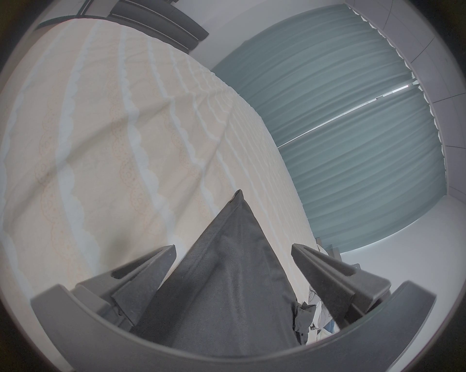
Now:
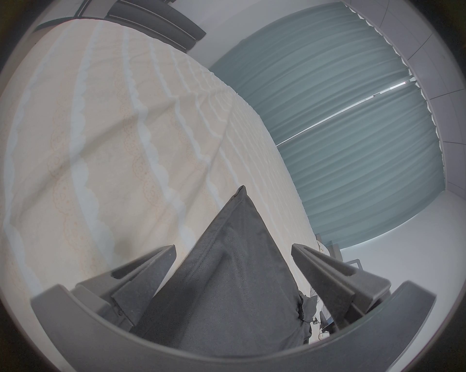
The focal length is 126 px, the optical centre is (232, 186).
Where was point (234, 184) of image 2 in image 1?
[230, 189]
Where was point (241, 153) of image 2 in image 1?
[240, 156]
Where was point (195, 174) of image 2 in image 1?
[187, 180]
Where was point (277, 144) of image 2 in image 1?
[278, 147]
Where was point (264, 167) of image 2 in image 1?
[264, 170]
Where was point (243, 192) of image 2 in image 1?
[239, 196]
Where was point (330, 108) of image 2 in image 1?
[333, 111]
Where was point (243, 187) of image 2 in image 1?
[240, 191]
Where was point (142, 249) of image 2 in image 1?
[128, 260]
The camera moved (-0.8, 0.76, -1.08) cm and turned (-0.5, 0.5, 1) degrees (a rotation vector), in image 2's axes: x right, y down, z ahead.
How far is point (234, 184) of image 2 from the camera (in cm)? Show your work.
Match in image 1: (230, 189)
Lens distortion: small
Without the rotation = (230, 189) rotated by (0.5, -0.5, -1) degrees = (229, 188)
Disparity in x = 229 − 234 = -5 px, too small to triangulate
Depth ≈ 24.3 cm
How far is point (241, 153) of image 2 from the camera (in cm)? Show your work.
Match in image 1: (240, 156)
Lens distortion: small
Without the rotation = (240, 156) rotated by (0.5, -0.5, -1) degrees = (238, 155)
Disparity in x = 238 − 241 = -3 px, too small to triangulate
Depth ≈ 33.6 cm
